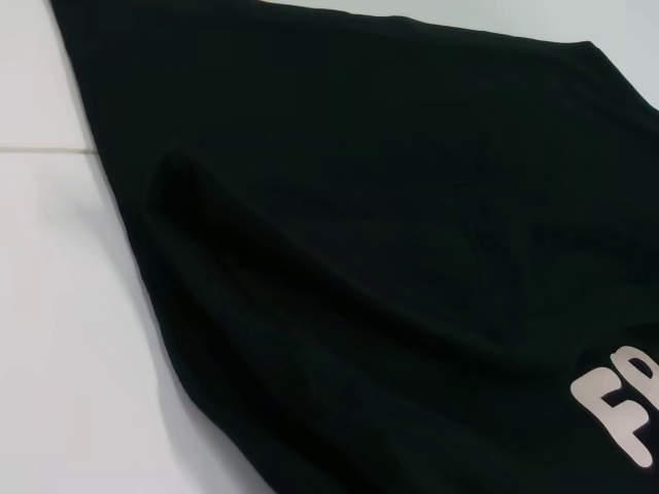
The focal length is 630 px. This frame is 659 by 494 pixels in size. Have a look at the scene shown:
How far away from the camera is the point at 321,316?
266mm

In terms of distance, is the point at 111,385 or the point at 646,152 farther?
the point at 646,152

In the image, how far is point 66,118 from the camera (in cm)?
30.5

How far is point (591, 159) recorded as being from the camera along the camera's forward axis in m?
0.467

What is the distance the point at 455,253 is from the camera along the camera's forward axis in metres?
0.332

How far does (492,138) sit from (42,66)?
0.924 ft

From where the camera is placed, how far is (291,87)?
38.8cm

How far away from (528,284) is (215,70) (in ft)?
0.710

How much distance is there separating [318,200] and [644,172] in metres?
0.292

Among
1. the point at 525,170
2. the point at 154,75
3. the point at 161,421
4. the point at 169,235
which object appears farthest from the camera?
the point at 525,170

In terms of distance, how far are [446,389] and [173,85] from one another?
8.57 inches

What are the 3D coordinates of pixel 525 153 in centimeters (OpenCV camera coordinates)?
(14.0, -6.6, 43.6)

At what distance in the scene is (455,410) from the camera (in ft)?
0.847

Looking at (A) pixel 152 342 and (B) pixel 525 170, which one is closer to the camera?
(A) pixel 152 342

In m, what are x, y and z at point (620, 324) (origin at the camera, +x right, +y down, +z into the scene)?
(0.159, 0.040, 0.338)

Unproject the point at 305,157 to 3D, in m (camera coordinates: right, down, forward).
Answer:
(-0.010, -0.051, 0.346)

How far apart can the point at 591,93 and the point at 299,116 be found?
0.308m

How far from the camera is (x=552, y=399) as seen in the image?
278 millimetres

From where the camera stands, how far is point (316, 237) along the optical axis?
30.2 centimetres

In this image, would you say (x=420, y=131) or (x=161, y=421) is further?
(x=420, y=131)

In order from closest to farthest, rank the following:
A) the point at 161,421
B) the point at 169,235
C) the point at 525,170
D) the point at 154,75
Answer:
1. the point at 161,421
2. the point at 169,235
3. the point at 154,75
4. the point at 525,170

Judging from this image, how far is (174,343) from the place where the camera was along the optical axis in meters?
0.237
